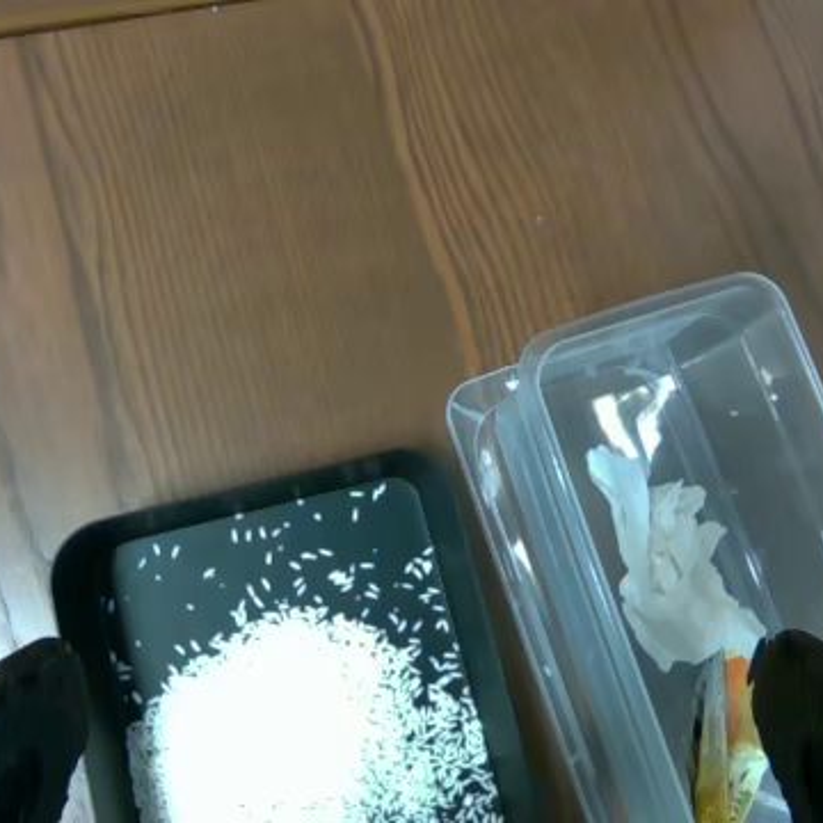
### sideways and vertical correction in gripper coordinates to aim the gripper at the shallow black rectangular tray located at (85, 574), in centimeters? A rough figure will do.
The sideways and vertical offset from the gripper's axis to the shallow black rectangular tray located at (85, 574) is 16 cm to the left and 16 cm down.

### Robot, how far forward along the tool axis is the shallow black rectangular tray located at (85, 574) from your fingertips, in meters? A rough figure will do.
The shallow black rectangular tray located at (85, 574) is 0.22 m ahead.

